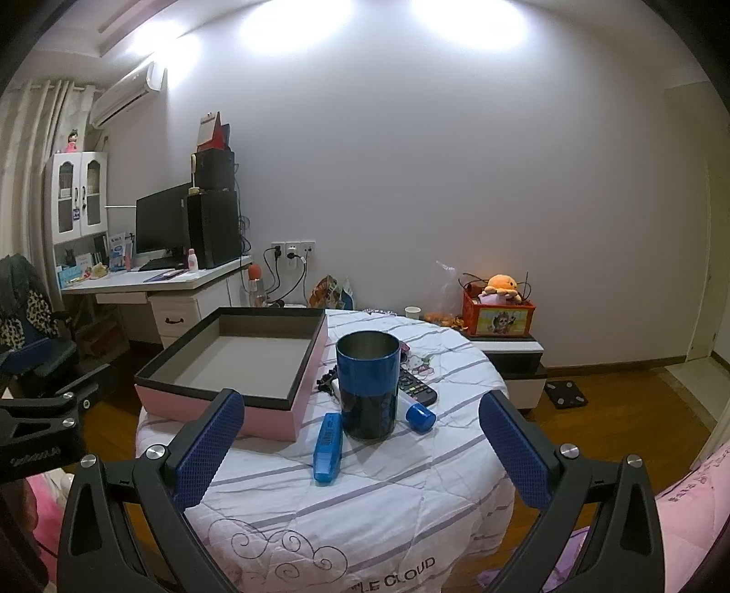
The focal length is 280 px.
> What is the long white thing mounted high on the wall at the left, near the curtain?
It is an air conditioner.
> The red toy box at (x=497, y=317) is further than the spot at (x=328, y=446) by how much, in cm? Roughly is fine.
About 92 centimeters further away.
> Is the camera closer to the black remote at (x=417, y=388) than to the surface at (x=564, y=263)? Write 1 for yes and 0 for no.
1
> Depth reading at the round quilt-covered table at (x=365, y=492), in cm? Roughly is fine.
The round quilt-covered table at (x=365, y=492) sits about 22 centimeters away.
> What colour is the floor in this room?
Brown
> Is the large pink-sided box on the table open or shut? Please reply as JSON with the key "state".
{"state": "open"}
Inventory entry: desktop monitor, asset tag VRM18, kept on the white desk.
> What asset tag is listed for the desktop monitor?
The desktop monitor's asset tag is VRM18.
